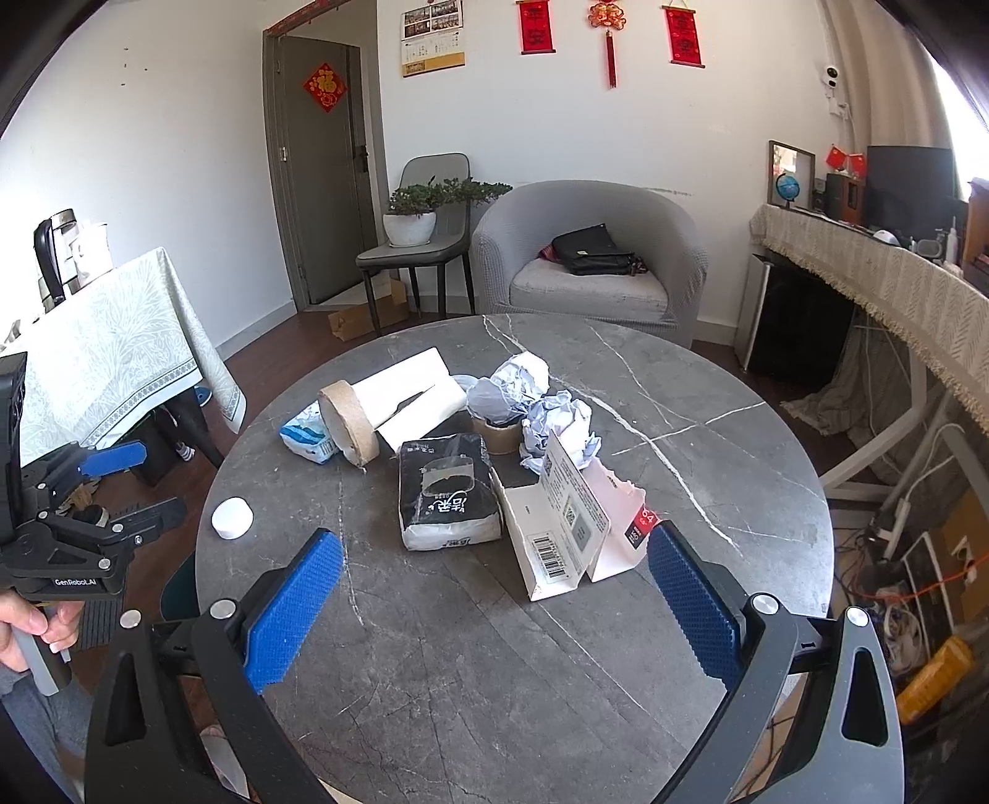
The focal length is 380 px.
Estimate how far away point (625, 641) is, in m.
0.148
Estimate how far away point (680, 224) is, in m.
0.959
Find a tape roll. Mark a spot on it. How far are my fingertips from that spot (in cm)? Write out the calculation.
Where the fingertips would meet: pixel (496, 521), depth ≈ 12.9 cm
Tape roll: pixel (348, 425), depth ≈ 22.9 cm
Forward = object depth - fingertip depth = 22.9 - 12.9 = 10.0 cm
Right of the fingertips ≈ -9.3 cm
Down from the fingertips ≈ -3.1 cm
Distance = √(forward² + right² + down²) = √(10.0² + (-9.3)² + (-3.1)²) = 14.0 cm
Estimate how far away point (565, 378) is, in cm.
33.8
